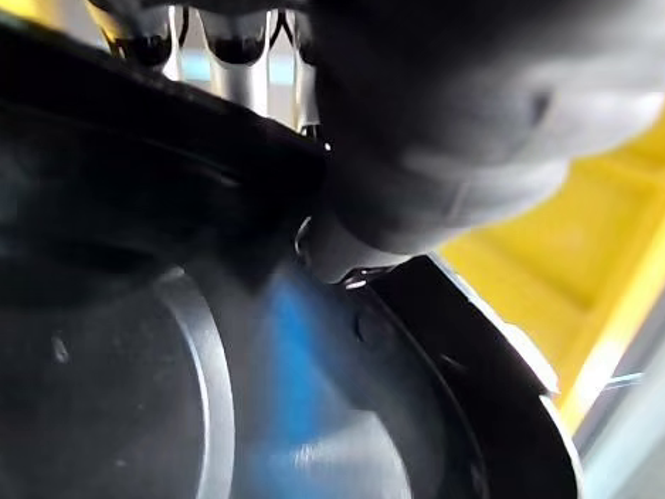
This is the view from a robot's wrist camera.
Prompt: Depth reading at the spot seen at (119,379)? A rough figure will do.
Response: Roughly 129 millimeters

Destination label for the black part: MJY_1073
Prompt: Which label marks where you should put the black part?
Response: MJY_1073

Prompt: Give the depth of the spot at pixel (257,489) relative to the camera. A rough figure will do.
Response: Roughly 129 millimeters

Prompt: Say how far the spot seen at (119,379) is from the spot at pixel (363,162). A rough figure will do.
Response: Roughly 111 millimeters

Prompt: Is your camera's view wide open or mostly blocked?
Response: It is mostly blocked by dark objects very close to the camera.

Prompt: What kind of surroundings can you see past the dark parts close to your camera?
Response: There is a bright, blurry background with a yellow structure on the right.

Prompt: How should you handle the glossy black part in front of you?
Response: Gently, to avoid scratching it.

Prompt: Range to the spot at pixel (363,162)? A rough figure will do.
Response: Roughly 63 millimeters

